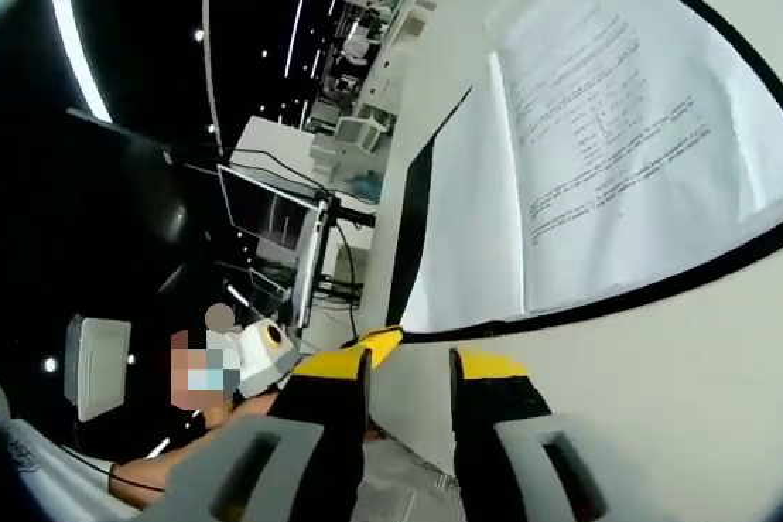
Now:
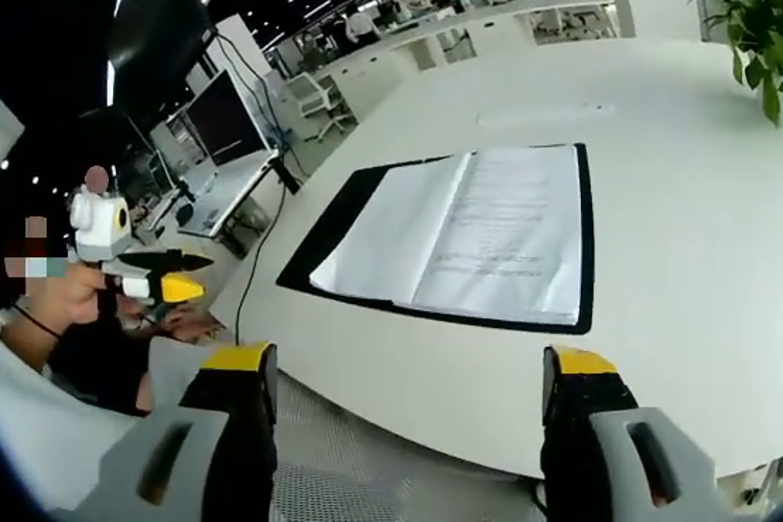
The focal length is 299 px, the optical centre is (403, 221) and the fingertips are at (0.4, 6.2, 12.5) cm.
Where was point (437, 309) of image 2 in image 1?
[569, 303]
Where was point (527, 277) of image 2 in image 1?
[690, 153]
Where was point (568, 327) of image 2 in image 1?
out of view
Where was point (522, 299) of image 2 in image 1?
[707, 203]
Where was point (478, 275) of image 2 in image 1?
[607, 204]
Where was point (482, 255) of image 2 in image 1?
[593, 165]
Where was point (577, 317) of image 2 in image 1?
out of view
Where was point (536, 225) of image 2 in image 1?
[638, 59]
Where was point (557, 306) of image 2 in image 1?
[776, 182]
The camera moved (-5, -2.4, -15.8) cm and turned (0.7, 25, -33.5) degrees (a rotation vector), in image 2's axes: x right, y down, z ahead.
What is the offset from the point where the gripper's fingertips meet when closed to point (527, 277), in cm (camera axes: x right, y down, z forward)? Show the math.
In image 1: (690, 153)
Lens distortion: too large to triangulate
Depth by eye ≈ 28.9 cm
Right of the camera ≈ 13.0 cm
Down from the camera ≈ 5.9 cm
Offset = (right, down, depth) - fingertips = (13.0, 5.9, 28.9) - (0.4, 6.2, 12.5) = (12.6, -0.3, 16.4) cm
Between the fingers? no
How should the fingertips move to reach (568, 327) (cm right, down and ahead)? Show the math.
In image 1: out of view, so can't triangulate
Depth by eye ≈ 23.8 cm
Right of the camera ≈ 15.6 cm
Down from the camera ≈ 10.0 cm
Offset = (right, down, depth) - fingertips = (15.6, 10.0, 23.8) - (0.4, 6.2, 12.5) = (15.2, 3.8, 11.3) cm
Between the fingers? no
